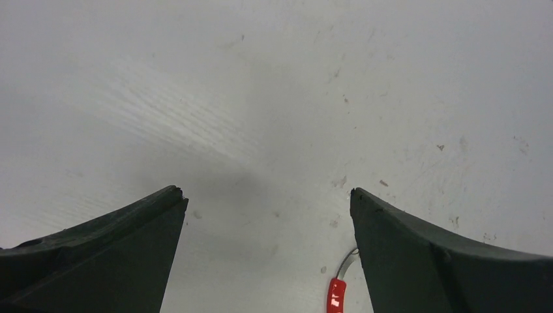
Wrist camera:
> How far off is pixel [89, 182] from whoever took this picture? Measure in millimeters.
204 mm.
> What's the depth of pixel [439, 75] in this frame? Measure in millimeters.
322 mm.
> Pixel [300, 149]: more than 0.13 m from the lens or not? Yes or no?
Yes.
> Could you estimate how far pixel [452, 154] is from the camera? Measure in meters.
0.335 m.
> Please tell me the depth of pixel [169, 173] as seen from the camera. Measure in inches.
8.8 in.
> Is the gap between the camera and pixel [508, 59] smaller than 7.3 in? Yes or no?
No.
